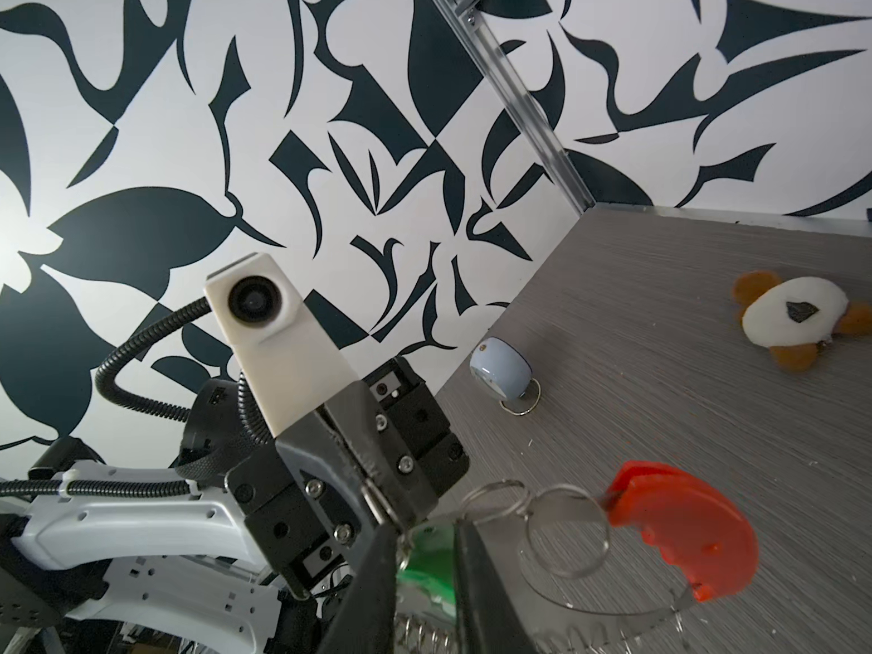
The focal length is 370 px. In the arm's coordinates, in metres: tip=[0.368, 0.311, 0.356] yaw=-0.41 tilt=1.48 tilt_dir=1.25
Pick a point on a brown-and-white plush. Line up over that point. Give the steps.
Brown-and-white plush: pixel (798, 311)
Going straight down, the gripper lands at: (450, 554)
Gap right in the picture ≈ 0.198 m
Gap up in the picture ≈ 0.235 m
Picture right, in the arm's axes = (cos(yaw), sin(yaw)) = (cos(-0.41), sin(-0.41)) = (0.917, -0.399)
Picture up, in the arm's axes = (-sin(yaw), cos(yaw)) = (0.399, 0.917)
Move = gap right × picture right + gap up × picture up = 0.198 × (0.917, -0.399) + 0.235 × (0.399, 0.917) = (0.275, 0.136) m
Goal = tip + move = (0.368, 0.311) + (0.275, 0.136) = (0.643, 0.447) m
Length of the move = √(0.275² + 0.136²) = 0.307 m
Lined up before moving (within 0.02 m)? 0.307 ≥ 0.02, so no
